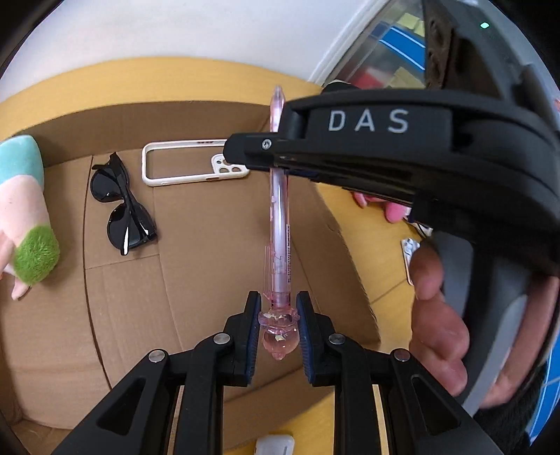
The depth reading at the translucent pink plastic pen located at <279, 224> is 10.6 cm.
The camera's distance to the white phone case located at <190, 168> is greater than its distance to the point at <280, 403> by 11.6 cm.
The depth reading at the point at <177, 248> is 21.7 cm.
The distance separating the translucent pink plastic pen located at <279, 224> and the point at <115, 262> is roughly 18.7 cm.
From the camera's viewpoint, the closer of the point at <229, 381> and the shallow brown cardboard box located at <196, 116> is the point at <229, 381>.
